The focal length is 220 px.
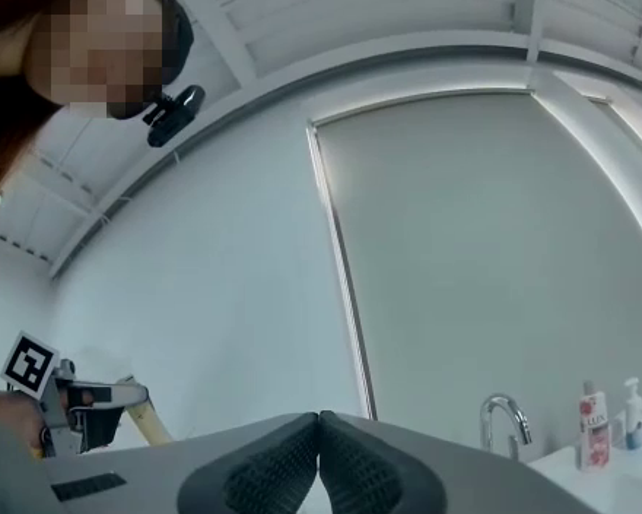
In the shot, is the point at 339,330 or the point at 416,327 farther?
the point at 416,327

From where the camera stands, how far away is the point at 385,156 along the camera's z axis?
1.093 meters

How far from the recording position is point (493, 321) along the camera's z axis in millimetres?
602

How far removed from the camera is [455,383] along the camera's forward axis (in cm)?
54.9

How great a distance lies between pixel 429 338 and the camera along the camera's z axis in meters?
0.642

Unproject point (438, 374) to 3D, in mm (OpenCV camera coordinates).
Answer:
(375, 354, 579)

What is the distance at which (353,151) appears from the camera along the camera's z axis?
1.181 meters

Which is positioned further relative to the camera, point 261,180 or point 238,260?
point 261,180

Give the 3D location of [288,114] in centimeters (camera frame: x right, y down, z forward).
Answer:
(-18.7, -85.3, 124.2)

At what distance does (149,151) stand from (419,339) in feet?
6.955

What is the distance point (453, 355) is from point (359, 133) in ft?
4.041

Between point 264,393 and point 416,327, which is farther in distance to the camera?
point 416,327

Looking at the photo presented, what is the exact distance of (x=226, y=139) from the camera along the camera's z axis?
4.512ft

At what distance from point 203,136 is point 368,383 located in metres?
1.960

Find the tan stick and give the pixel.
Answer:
[152, 425]

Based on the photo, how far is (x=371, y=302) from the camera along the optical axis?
0.758 m

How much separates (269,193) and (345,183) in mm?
381

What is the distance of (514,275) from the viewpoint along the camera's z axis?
2.130ft
